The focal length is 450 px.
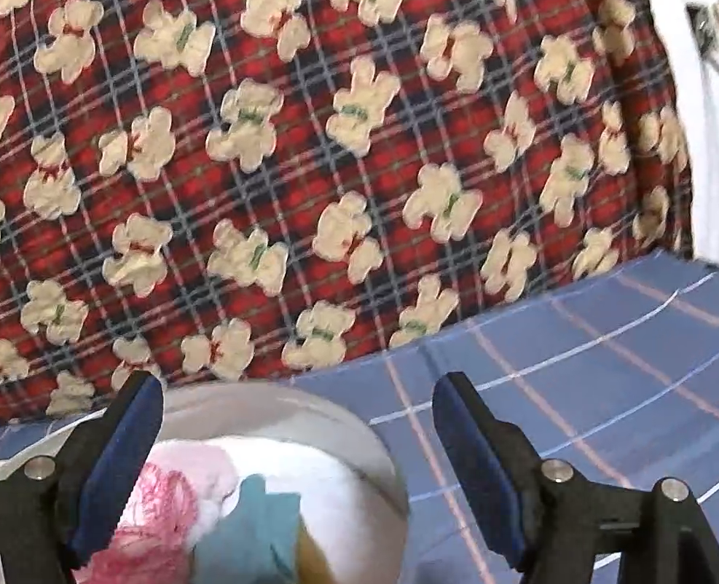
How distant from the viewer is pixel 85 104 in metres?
0.306

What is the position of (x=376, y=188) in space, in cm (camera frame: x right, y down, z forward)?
(1.6, -9.2, 39.7)

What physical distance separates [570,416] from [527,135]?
26.8 centimetres

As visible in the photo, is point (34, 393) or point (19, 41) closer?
point (19, 41)

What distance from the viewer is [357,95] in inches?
14.54

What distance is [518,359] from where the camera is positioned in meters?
0.359

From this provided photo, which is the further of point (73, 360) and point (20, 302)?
point (73, 360)

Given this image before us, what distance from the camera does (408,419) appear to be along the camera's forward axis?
0.327 m

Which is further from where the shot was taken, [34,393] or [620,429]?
[34,393]

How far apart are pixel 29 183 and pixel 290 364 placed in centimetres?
30.5

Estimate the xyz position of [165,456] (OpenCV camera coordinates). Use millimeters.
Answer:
(-124, 112, 263)

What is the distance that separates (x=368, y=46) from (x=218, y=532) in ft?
1.251

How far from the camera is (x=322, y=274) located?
41.2 centimetres

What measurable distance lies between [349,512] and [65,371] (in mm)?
330

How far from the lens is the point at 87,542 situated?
60 mm

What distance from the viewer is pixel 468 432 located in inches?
3.77

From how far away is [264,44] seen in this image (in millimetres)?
334
